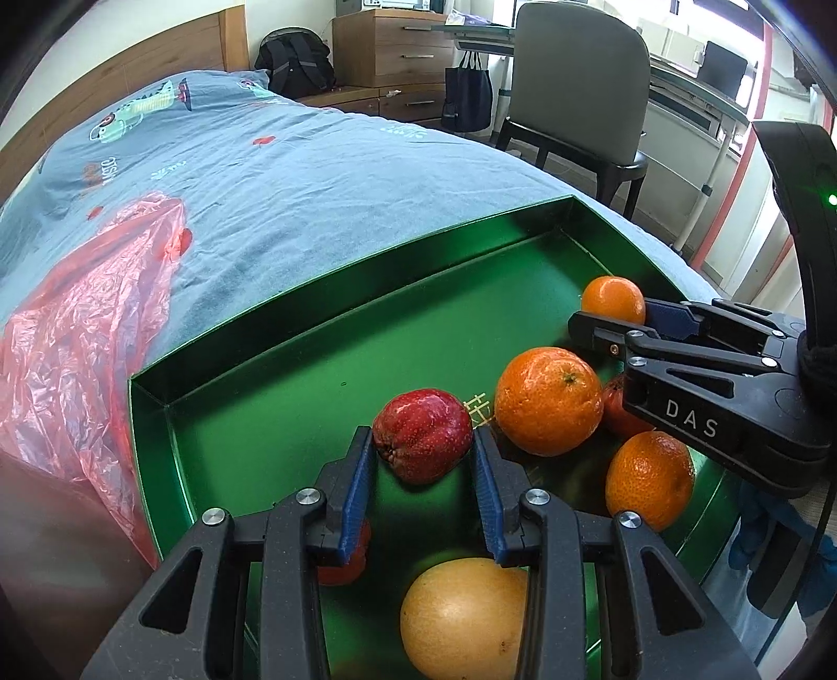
| camera range to the green tray at pixel <314, 325> (millimetres) | 162 |
| the red apple at pixel <423, 442> width, estimated (millimetres) | 33 |
| the yellow pear at pixel <463, 617> observed depth (millimetres) | 65 |
| viewer distance to the larger orange at pixel <549, 400> (millimetres) | 106 |
